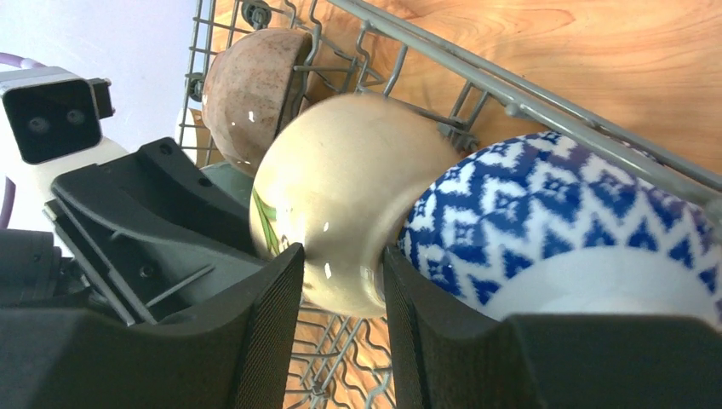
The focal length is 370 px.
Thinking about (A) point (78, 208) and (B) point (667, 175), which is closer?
(B) point (667, 175)

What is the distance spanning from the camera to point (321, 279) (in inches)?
5.97

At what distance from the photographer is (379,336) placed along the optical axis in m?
0.299

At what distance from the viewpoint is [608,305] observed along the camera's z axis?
0.320 ft

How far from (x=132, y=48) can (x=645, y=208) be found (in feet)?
2.291

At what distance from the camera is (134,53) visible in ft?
1.920

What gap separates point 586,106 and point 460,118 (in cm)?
7.2

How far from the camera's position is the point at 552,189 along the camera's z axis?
0.349 ft

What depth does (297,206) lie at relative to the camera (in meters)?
0.150

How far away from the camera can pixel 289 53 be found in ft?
0.823

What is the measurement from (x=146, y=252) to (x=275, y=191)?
9.0 cm

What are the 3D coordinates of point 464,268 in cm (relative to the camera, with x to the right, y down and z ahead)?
(3.3, 2.1, 11.3)

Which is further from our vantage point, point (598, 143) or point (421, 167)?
point (421, 167)

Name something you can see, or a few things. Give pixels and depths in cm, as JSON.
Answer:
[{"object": "brown speckled bowl", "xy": [255, 85], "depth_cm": 25.2}, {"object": "blue zigzag bowl", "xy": [553, 204], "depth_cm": 10.5}]

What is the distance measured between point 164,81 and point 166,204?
514 mm

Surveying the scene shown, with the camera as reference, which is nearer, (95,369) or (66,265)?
(95,369)

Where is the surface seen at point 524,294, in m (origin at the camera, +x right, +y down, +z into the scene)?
(0.048, 0.026, 0.105)

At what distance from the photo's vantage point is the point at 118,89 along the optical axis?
0.588 m
